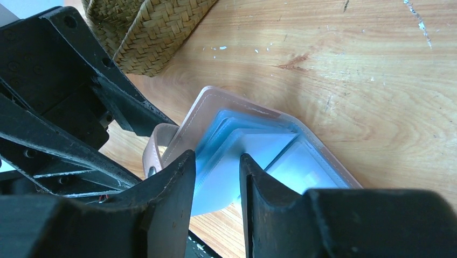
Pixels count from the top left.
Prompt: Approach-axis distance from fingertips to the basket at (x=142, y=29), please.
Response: Around 11.6 cm to go.

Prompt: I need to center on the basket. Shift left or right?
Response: Hmm, left.

